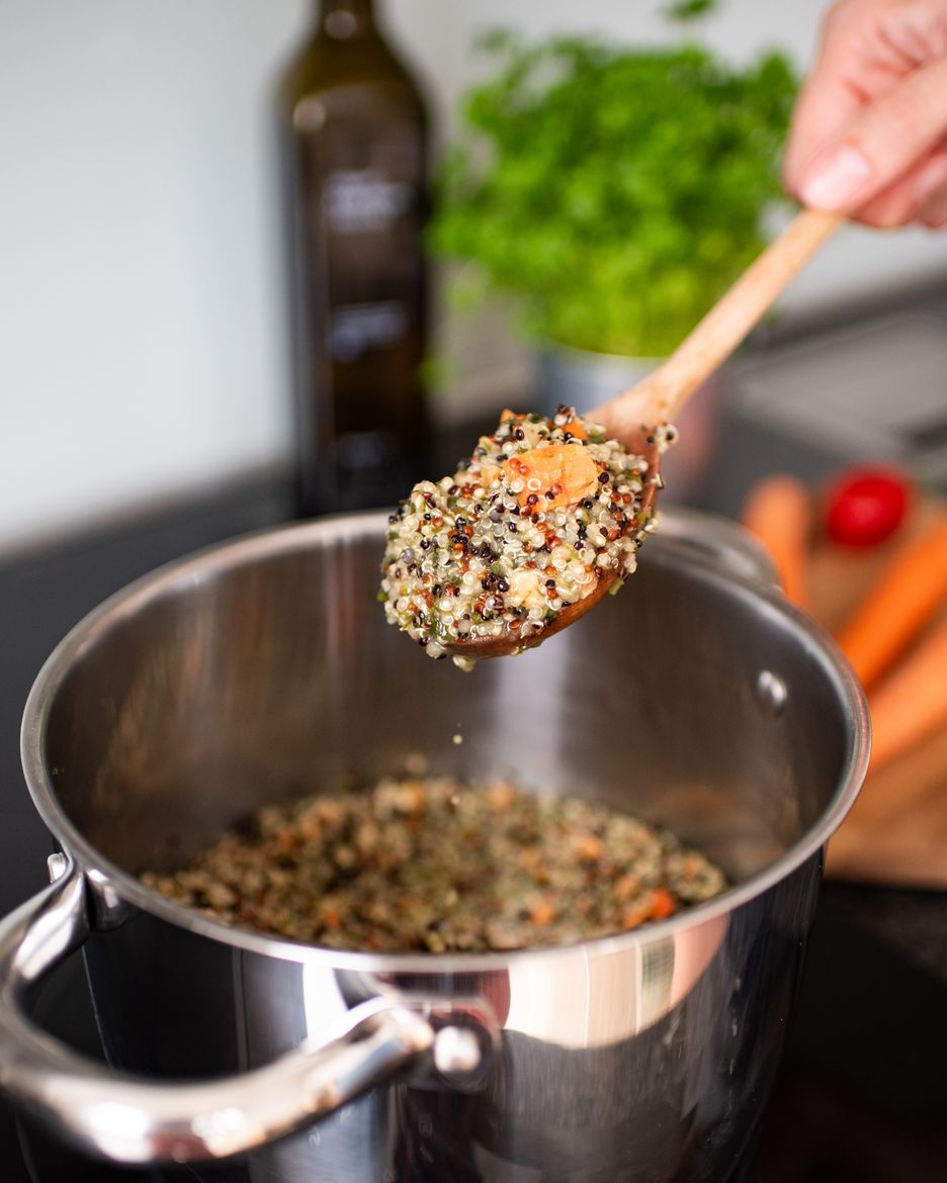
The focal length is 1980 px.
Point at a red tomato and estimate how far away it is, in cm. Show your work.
Position in the image: (865, 505)
Edges: (827, 533), (908, 477)
Apparent span = √((908 - 827)² + (533 - 477)²) = 98 px
True span ≈ 3.5 cm
Distance from the camera = focal length × true span / apparent span = 1980 × 3.5 / 98 = 70.7 cm
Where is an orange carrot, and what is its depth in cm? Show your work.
Position in the image: (782, 530)
Edges: (771, 477), (800, 607)
Apparent span = √((800 - 771)² + (607 - 477)²) = 133 px
True span ≈ 4.6 cm
Distance from the camera = focal length × true span / apparent span = 1980 × 4.6 / 133 = 68.5 cm
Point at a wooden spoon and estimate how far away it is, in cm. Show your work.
Position in the image: (680, 387)
Edges: (492, 656), (811, 209)
Apparent span = √((811 - 492)² + (656 - 209)²) = 549 px
True span ≈ 14.7 cm
Distance from the camera = focal length × true span / apparent span = 1980 × 14.7 / 549 = 53.0 cm
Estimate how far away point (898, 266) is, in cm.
95.0
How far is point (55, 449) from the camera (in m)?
0.676
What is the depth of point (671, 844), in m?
0.583
